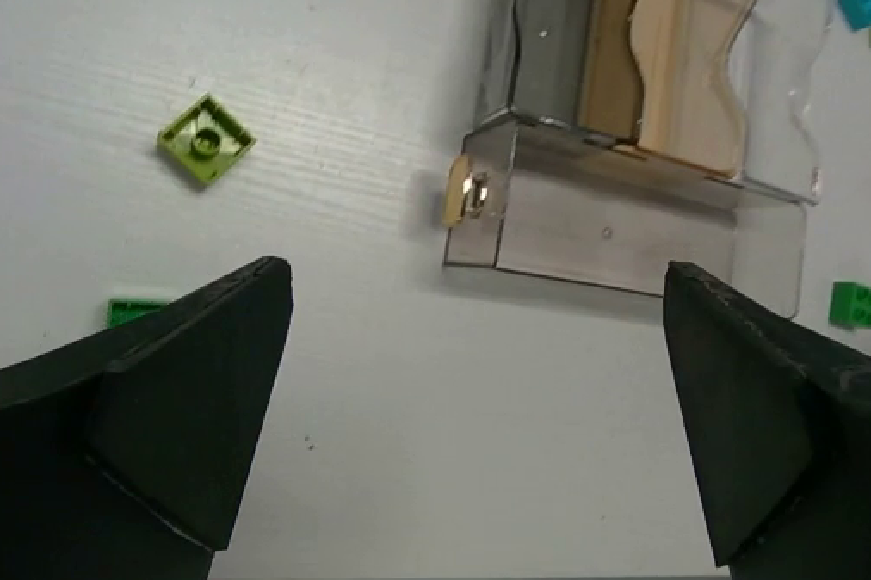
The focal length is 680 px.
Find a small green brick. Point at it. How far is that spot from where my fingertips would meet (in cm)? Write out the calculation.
Where the fingertips would meet: at (474, 275), depth ≈ 14.9 cm
Small green brick: at (852, 308), depth ≈ 52.3 cm
Ahead = object depth - fingertip depth = 52.3 - 14.9 = 37.4 cm
Right of the fingertips ≈ 28.1 cm
Down from the fingertips ≈ 6.9 cm
Straight-line distance = sqrt(ahead^2 + right^2 + down^2) = sqrt(37.4^2 + 28.1^2 + 6.9^2) = 47.3 cm
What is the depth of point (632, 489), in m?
0.439
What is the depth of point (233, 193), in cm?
34.3
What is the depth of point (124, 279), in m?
0.318
